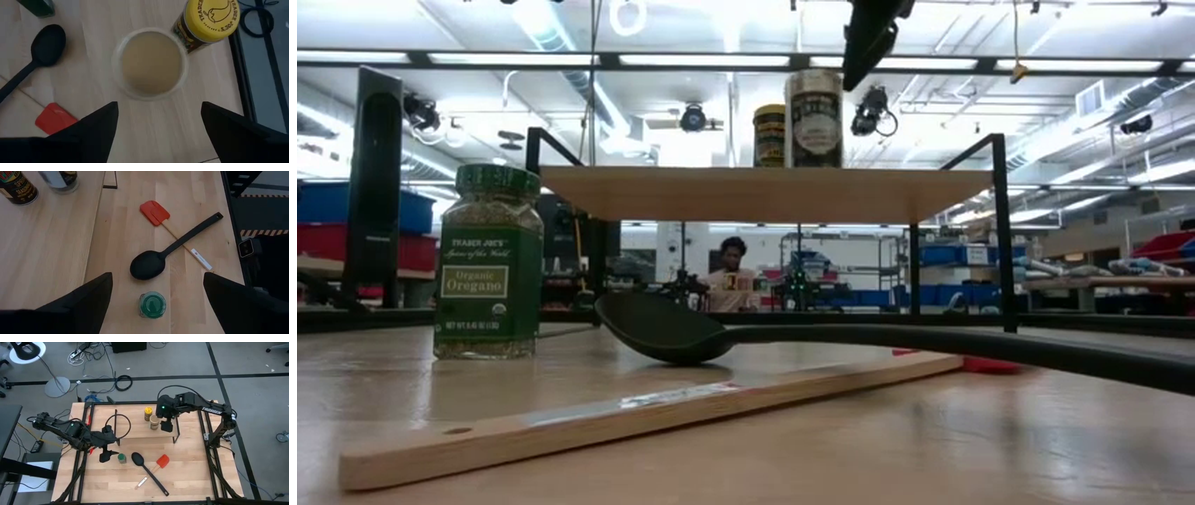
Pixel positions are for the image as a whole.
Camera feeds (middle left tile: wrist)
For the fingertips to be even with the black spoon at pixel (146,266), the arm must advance twenty-three centimetres.
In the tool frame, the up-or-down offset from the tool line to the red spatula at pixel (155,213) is two centimetres up.
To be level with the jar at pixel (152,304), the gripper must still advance eleven centimetres.
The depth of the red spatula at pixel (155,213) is forty-five centimetres.
